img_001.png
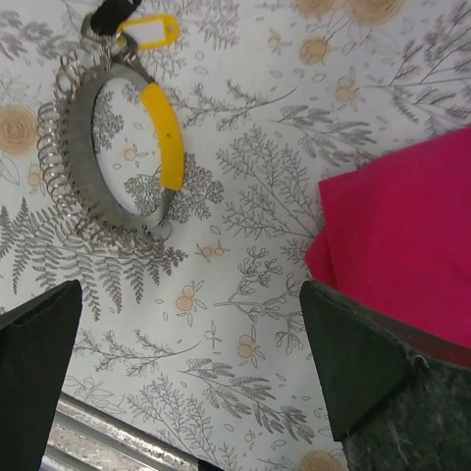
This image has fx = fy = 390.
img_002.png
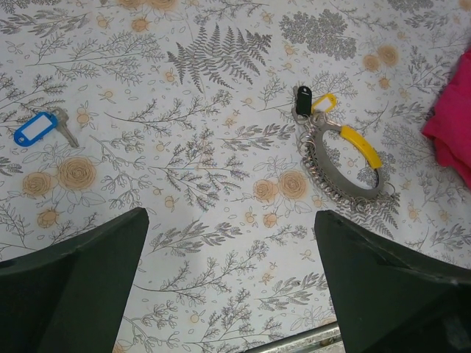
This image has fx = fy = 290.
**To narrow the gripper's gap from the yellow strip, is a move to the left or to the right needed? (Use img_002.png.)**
right

